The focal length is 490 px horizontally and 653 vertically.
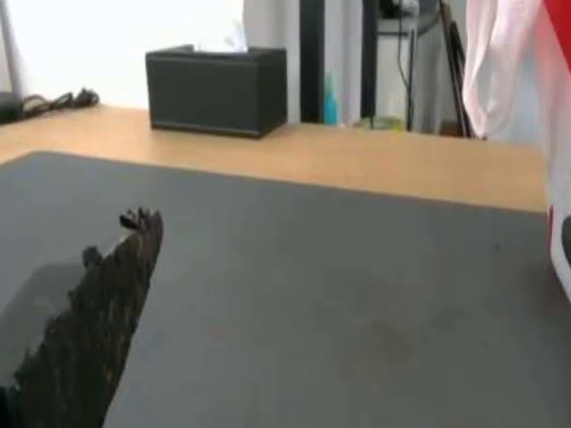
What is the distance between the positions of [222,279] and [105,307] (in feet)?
1.026

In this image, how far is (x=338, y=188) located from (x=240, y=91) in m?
0.258

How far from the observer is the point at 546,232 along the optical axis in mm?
457

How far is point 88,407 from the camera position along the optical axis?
0.310 ft

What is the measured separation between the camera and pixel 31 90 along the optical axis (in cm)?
109.8

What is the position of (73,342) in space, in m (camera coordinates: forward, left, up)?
(0.090, 0.038, -0.017)

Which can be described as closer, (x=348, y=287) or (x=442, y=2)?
(x=348, y=287)

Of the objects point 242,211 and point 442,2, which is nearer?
point 242,211

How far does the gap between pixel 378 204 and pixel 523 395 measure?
0.269 m

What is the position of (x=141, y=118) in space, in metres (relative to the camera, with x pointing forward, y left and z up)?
(0.905, 0.254, 0.128)

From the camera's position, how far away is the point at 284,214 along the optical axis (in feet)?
1.705

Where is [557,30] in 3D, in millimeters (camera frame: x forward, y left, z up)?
(235, -137, 69)

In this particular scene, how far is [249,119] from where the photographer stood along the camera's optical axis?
2.524ft

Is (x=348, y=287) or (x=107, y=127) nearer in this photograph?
(x=348, y=287)

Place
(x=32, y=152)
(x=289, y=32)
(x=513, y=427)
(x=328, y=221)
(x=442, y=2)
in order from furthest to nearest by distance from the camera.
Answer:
(x=442, y=2)
(x=289, y=32)
(x=32, y=152)
(x=328, y=221)
(x=513, y=427)

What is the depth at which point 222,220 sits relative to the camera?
51.5 centimetres

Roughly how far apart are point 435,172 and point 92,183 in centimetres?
42.6

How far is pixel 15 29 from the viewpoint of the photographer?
1.075m

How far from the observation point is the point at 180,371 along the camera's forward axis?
32.0 centimetres

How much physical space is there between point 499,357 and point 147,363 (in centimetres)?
23.3

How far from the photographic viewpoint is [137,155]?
2.335 feet

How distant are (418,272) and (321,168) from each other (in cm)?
26.4

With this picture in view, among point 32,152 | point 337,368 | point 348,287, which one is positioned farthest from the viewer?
point 32,152
